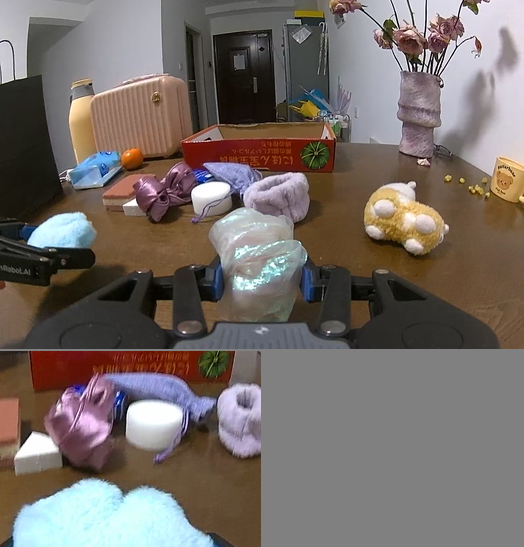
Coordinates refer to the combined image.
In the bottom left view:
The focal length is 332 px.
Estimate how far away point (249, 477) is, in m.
0.299
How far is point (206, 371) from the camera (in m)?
0.511
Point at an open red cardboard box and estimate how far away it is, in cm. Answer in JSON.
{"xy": [132, 363], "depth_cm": 47.6}
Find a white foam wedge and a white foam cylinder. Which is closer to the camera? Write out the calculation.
White foam wedge: pixel (37, 453), depth ≈ 28.8 cm
White foam cylinder: pixel (153, 423), depth ≈ 32.4 cm
Depths: 28.8 < 32.4
Closer: white foam wedge
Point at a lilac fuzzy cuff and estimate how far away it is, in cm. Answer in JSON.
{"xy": [244, 418], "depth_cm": 31.1}
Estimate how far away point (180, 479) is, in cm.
29.6
